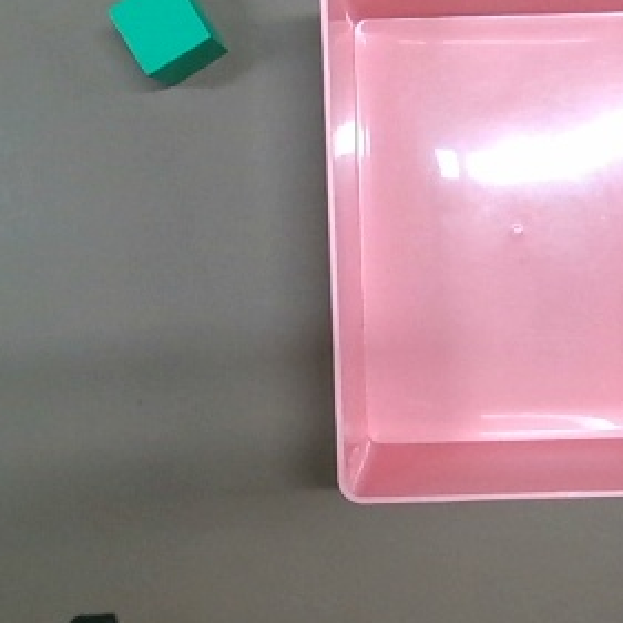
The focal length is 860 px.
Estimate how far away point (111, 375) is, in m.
0.62
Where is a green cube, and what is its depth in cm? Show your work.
Location: (171, 41)
Edges: (131, 52), (201, 9)
Span in the image = sqrt((201 - 131)**2 + (52 - 9)**2) = 82 px
True span ~ 5.2 cm
Distance from the camera = focal length * true span / span in the image = 860 * 5.2 / 82 = 54.5 cm
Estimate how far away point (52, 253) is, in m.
0.61
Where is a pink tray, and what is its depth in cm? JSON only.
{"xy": [530, 109], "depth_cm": 59.4}
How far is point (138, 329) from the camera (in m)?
0.61
